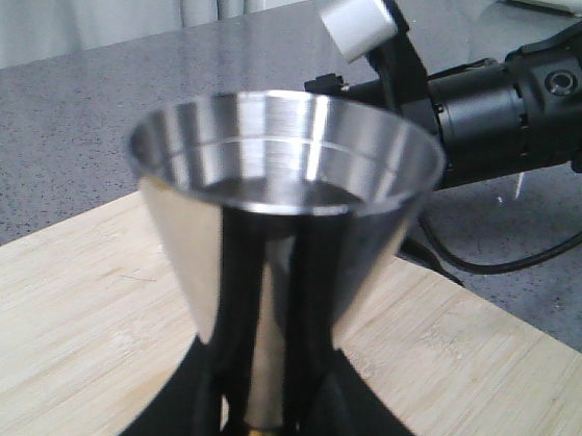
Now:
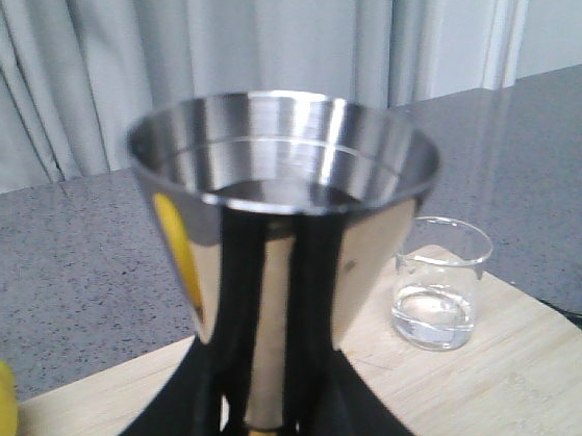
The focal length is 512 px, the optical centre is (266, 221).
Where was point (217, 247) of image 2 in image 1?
moved
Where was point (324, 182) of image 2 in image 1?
moved
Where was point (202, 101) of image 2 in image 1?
moved
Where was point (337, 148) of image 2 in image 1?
moved
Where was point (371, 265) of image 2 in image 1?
moved
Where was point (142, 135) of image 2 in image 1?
on the gripper
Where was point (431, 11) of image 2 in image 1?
out of view
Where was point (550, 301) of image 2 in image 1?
hidden
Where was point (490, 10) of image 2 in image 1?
out of view
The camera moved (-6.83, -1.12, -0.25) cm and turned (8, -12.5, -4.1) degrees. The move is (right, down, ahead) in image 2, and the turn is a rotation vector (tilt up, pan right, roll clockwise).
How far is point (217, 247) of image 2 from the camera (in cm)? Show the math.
Same point in image 1: it moved, so can't triangulate
Estimated depth ≈ 6.5 cm
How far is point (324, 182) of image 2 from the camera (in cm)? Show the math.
Same point in image 1: it moved, so can't triangulate
Estimated depth ≈ 10.7 cm
